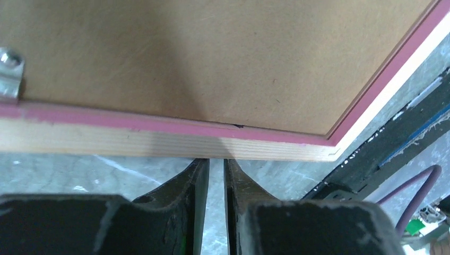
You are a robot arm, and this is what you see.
> If the hand keeps moving straight where it points, how far until the fingertips are level with the brown backing board near (267, 64) in inches?
0.7 inches.
> tool tip to the small metal clip, distance please
(Unit: inches)
4.2 inches.
> lateral delta fingertips to the brown backing board near (267, 64)
(Unit: inches)
Right 1.1 inches.
